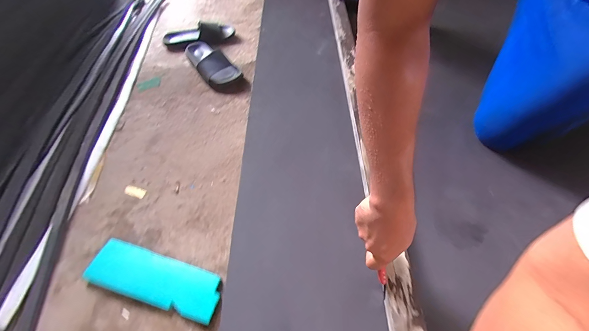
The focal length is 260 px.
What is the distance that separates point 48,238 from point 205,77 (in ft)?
1.857

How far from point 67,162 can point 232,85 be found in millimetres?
498

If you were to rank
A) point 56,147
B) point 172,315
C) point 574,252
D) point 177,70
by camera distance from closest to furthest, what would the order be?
point 574,252, point 172,315, point 56,147, point 177,70

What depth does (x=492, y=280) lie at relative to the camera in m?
0.477

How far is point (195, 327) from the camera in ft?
1.561

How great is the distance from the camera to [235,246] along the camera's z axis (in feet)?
1.779

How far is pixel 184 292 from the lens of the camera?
0.504 metres

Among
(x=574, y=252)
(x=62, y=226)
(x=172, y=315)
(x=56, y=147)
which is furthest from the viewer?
(x=56, y=147)

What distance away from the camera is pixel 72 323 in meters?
0.486

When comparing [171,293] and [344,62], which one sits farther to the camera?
[344,62]

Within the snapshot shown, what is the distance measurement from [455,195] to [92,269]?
78.3 cm

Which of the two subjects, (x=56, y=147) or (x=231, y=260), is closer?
(x=231, y=260)

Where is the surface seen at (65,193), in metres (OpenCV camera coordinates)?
(-0.565, 0.069, 0.638)

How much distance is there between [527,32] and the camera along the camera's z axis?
1.639 feet

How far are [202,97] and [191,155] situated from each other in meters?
0.228

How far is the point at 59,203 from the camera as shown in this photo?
614 mm

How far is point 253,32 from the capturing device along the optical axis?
101.1 cm

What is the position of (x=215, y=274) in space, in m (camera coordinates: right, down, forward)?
(-0.160, 0.221, 0.526)

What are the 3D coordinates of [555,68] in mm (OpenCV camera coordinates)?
(481, -178, 477)

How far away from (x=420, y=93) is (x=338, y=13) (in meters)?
0.792

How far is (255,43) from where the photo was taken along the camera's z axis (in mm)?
968

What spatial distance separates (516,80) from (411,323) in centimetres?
52.8
